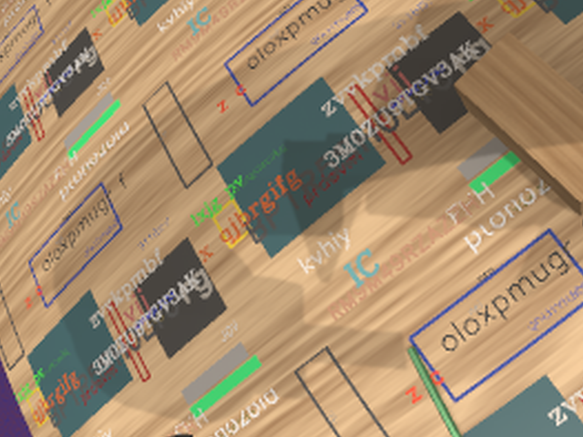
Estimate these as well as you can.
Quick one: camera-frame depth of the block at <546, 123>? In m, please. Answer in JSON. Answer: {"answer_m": 0.196}
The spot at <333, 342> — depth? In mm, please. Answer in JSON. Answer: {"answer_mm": 244}
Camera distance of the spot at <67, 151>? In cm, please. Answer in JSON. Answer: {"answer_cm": 33.3}
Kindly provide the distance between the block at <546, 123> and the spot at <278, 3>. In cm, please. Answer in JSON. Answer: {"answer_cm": 14.9}
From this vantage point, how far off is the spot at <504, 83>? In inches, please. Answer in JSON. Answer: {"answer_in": 8.1}
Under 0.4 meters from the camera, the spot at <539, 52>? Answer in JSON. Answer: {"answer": true}
